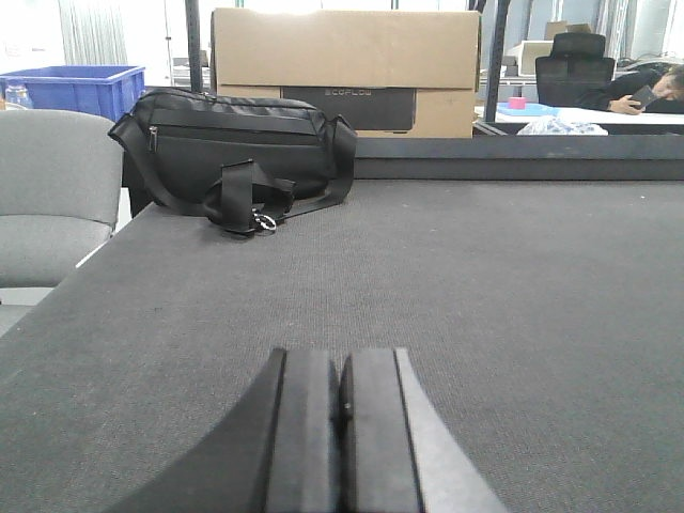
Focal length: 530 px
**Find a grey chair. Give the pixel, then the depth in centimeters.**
x=53, y=191, 118.9 centimetres

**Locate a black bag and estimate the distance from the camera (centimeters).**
x=231, y=149, 78.3 centimetres

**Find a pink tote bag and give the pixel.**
I can't tell, because I don't see any pink tote bag.

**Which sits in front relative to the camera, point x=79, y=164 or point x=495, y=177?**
Point x=495, y=177.

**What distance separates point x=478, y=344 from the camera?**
42.8 centimetres.

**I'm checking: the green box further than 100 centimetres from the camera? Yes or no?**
I don't see the green box anywhere in the frame.

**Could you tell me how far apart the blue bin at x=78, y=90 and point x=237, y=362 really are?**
131.1 centimetres.

